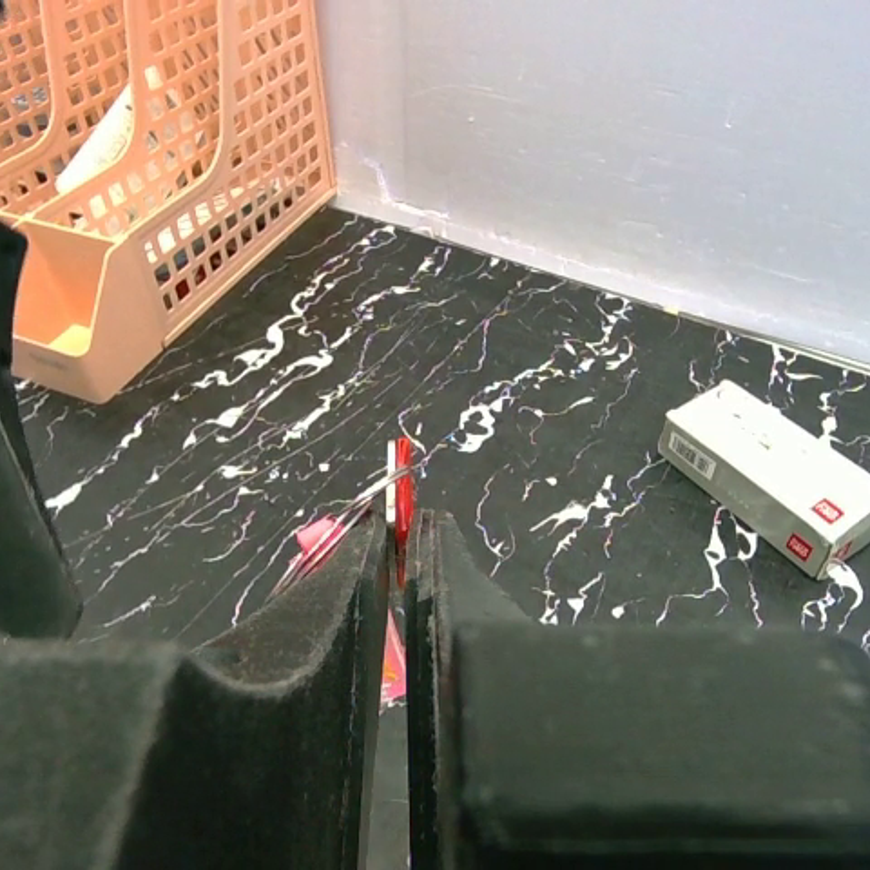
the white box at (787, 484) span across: 5.9 centimeters.
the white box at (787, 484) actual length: 11.8 centimeters.
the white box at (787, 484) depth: 37.0 centimeters.
